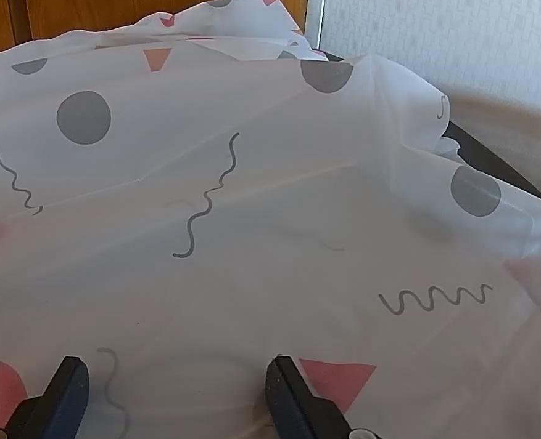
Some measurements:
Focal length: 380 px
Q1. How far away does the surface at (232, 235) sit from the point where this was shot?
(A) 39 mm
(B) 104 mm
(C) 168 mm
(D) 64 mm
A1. C

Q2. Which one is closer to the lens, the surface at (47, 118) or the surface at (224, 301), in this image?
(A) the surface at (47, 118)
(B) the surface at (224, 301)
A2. B

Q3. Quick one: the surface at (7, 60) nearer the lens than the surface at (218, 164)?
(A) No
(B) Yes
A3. A

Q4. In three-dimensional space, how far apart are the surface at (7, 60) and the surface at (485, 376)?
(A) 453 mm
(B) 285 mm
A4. A

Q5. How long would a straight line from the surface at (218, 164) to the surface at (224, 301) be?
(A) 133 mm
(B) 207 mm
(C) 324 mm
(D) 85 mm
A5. D

